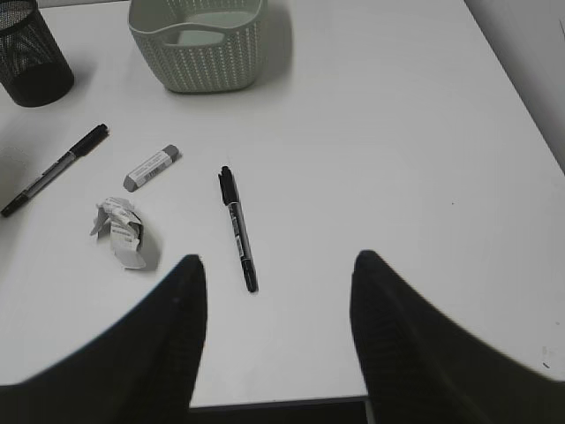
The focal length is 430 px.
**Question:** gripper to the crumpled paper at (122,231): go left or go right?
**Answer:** The crumpled paper at (122,231)? left.

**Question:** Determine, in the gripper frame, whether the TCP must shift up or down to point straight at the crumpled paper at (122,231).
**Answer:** Move the gripper down.

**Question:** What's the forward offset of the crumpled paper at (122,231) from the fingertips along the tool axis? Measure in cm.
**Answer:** Close to 23.4 cm.

